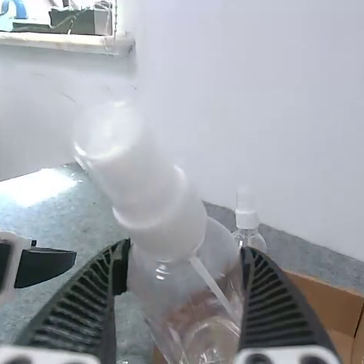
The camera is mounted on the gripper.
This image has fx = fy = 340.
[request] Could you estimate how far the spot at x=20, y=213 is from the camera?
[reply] Its depth is about 558 millimeters.
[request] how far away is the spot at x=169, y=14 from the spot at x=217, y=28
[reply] Roughly 101 millimeters.
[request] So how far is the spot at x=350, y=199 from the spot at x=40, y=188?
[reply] It's about 528 millimeters.
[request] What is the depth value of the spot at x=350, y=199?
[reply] The spot at x=350, y=199 sits about 448 millimeters away.
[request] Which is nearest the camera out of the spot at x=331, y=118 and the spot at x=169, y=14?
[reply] The nearer one is the spot at x=331, y=118.
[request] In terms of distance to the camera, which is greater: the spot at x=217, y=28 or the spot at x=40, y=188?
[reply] Probably the spot at x=40, y=188.
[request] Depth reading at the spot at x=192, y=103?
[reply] 579 millimeters.
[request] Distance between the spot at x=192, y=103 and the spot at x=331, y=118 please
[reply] About 231 millimeters apart.
